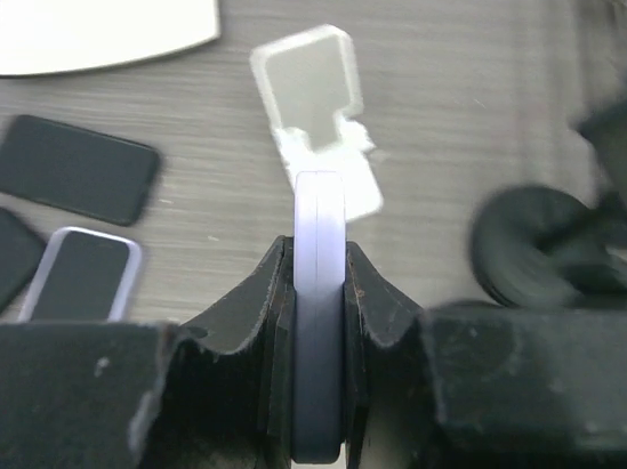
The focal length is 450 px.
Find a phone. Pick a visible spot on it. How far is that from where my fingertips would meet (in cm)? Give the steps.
Where the fingertips would meet: at (317, 252), depth ≈ 14.9 cm
Phone: at (83, 280), depth ≈ 36.5 cm
Ahead = object depth - fingertip depth = 36.5 - 14.9 = 21.6 cm
Right of the fingertips ≈ -19.6 cm
Down from the fingertips ≈ 4.9 cm
Distance = sqrt(ahead^2 + right^2 + down^2) = sqrt(21.6^2 + (-19.6)^2 + 4.9^2) = 29.6 cm
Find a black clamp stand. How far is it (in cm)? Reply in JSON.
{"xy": [538, 245], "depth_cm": 35.1}
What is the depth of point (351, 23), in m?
0.44
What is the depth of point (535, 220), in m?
0.36
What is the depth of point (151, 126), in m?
0.42
